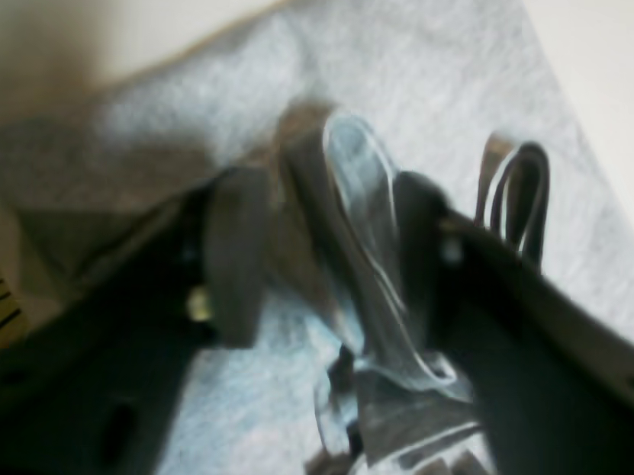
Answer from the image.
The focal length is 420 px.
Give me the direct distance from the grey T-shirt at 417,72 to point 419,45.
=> 1.2 centimeters
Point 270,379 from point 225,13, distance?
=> 15.5 centimeters
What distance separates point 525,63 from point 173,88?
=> 15.8 centimeters
